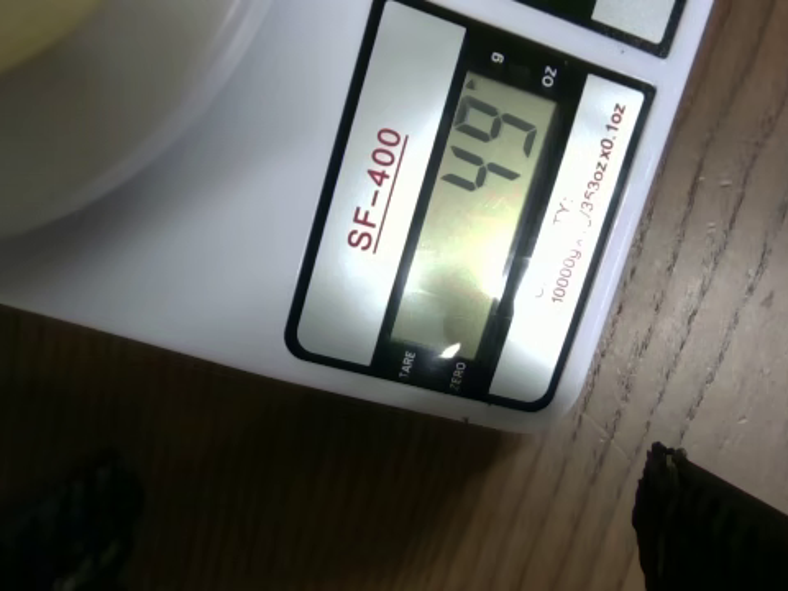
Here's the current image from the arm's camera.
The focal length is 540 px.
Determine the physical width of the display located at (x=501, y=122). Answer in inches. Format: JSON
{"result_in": 0.7}
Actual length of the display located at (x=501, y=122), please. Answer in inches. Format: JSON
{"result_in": 2.0}
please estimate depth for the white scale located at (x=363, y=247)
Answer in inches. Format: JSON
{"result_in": 3.9}
